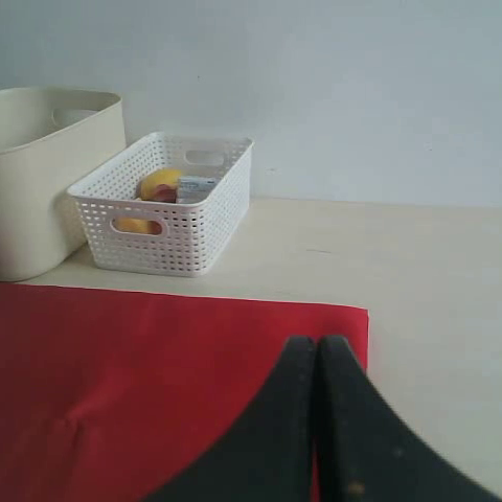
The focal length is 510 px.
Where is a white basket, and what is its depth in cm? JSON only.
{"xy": [197, 230], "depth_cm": 51.7}
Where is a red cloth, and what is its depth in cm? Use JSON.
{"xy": [109, 387], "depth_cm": 39.9}
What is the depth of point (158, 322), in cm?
46.0
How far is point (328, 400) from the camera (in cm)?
8.9
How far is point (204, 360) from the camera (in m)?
0.424
